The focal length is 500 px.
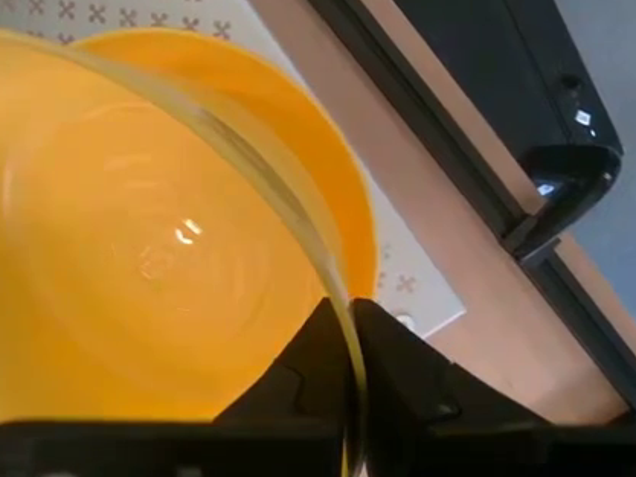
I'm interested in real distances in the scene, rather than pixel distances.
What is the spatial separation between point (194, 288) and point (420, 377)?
9.4 centimetres

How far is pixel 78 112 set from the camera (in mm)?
128

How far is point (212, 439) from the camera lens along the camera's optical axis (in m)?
0.034

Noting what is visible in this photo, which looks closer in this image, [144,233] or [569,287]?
[144,233]

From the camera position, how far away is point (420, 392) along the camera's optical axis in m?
0.066

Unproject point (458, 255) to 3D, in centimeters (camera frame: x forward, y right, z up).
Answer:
(31.4, 8.8, -1.1)

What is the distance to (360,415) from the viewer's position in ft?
0.282

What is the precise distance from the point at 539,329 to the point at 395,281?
0.335 ft

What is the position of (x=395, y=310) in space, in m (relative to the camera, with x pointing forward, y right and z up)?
(0.312, 0.048, -0.045)

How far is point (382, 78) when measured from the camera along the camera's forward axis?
293 millimetres

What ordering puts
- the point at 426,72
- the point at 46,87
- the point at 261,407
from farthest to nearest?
the point at 426,72
the point at 46,87
the point at 261,407

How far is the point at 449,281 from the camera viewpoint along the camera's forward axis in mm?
317

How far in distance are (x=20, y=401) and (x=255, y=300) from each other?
0.074m

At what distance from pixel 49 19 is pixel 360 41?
7.07 inches

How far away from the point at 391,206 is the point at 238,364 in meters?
0.179

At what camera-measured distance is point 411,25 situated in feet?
0.965

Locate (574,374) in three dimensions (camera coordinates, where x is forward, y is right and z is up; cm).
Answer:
(33.1, 17.0, -9.0)

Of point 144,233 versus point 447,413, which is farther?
point 144,233

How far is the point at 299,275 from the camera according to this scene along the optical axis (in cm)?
14.1

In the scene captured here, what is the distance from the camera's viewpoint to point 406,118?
0.298 metres

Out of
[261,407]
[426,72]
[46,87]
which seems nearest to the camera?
[261,407]

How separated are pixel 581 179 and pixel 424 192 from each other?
0.303 feet

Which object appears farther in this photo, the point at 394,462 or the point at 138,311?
the point at 138,311
